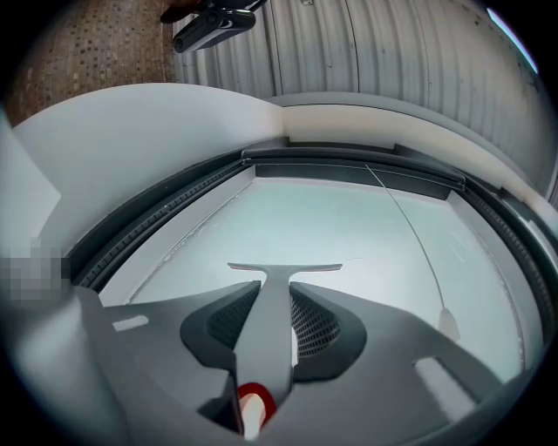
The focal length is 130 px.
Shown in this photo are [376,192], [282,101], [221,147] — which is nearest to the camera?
[376,192]

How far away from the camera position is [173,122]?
247mm

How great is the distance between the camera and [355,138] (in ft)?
2.907

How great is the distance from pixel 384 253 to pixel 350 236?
67 mm

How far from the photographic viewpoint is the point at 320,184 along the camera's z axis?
0.431m

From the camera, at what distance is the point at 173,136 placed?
26.2cm

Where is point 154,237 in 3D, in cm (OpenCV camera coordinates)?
(-23.0, 3.5, 19.4)

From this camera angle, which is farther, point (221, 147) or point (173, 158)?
point (221, 147)

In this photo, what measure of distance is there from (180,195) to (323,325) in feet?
1.061

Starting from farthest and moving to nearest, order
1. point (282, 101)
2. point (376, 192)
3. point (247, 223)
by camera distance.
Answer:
point (282, 101), point (376, 192), point (247, 223)

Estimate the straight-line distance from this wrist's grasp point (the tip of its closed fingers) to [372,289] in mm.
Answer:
150

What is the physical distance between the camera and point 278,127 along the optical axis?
916 millimetres

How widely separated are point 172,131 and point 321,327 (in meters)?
0.462

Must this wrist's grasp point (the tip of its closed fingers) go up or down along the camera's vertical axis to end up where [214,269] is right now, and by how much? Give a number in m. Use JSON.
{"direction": "down", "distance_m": 0.031}

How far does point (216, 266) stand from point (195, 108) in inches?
17.71

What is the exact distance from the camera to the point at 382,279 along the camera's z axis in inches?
6.05

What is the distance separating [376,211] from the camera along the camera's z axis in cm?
28.8

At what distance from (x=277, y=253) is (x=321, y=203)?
192 mm

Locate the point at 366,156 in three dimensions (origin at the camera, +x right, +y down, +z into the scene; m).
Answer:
(0.268, -0.189, 0.330)

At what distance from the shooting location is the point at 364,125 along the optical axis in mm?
806

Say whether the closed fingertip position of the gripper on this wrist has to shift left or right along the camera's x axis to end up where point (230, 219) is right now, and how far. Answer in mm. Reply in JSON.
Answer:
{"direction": "left", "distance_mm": 107}

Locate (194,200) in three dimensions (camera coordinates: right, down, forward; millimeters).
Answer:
(-195, -43, 280)

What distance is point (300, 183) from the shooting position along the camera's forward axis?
1.484 ft

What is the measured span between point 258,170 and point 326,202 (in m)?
0.305

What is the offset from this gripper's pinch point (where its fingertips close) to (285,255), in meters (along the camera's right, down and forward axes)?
(0.021, 0.008, 0.106)

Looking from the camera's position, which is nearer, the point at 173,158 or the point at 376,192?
the point at 173,158

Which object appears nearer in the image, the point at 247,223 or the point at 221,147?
the point at 247,223
